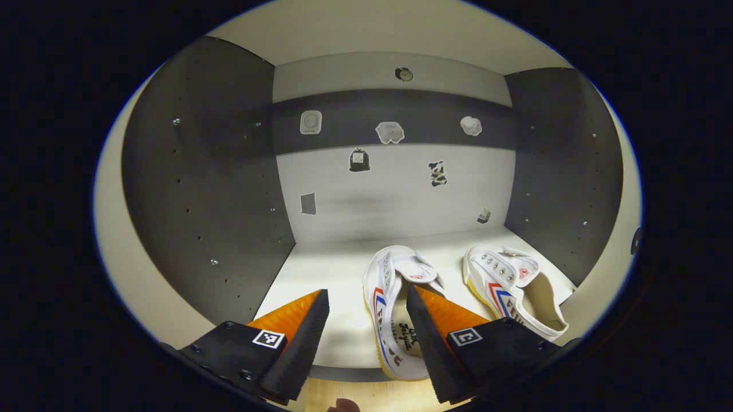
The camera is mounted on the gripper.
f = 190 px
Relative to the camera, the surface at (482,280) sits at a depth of 18 centimetres.
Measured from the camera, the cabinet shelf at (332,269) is 29 centimetres away.
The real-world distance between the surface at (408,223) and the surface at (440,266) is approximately 12 centimetres.
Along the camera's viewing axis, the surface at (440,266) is 28 centimetres out.
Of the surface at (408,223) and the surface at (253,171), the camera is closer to the surface at (253,171).
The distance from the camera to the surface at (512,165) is 30 centimetres.
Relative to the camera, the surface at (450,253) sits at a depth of 31 centimetres.
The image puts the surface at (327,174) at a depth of 31 centimetres.
